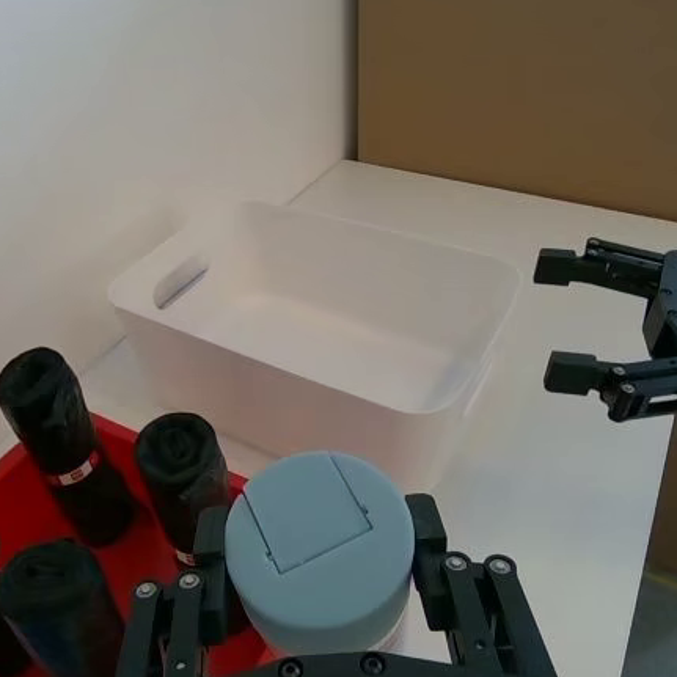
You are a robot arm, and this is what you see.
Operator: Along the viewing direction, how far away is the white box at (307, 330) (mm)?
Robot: 624 millimeters
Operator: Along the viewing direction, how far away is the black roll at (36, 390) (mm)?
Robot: 351 millimeters
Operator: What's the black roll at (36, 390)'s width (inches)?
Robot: 1.5 inches
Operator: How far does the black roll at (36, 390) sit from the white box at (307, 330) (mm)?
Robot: 317 millimeters
